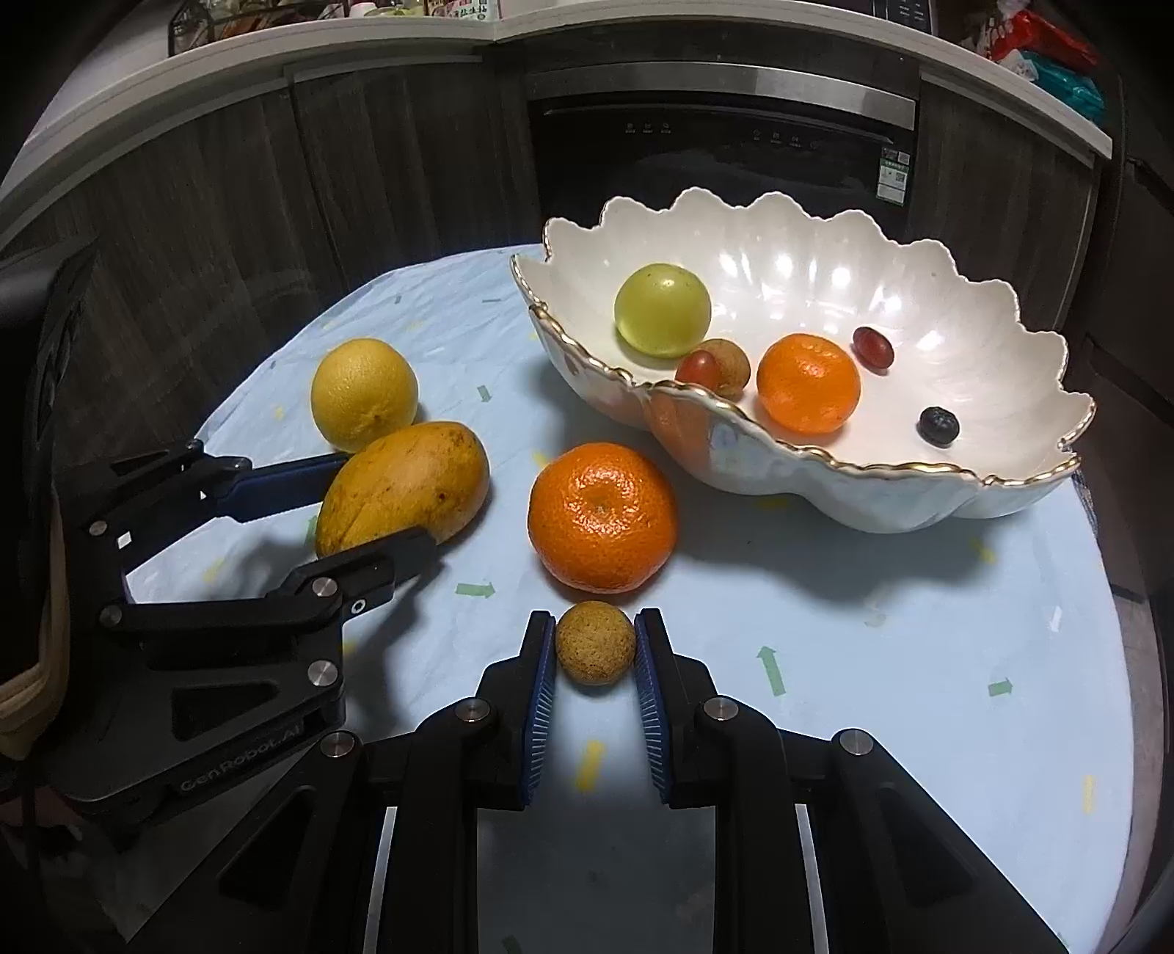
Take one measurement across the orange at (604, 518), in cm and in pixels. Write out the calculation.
Physical span ≈ 4.5 cm
Endpoints: (527, 518), (676, 518)
Span in pixels = 676 - 527 = 149 px
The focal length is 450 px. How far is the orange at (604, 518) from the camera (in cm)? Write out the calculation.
Depth = focal length × physical span / span in pixels = 450 × 4.5 / 149 = 13.6 cm
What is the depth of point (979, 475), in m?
0.136
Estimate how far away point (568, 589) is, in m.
0.149
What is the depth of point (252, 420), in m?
0.233
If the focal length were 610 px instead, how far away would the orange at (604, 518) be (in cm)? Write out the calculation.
Depth = focal length × physical span / span in pixels = 610 × 4.5 / 149 = 18.4 cm
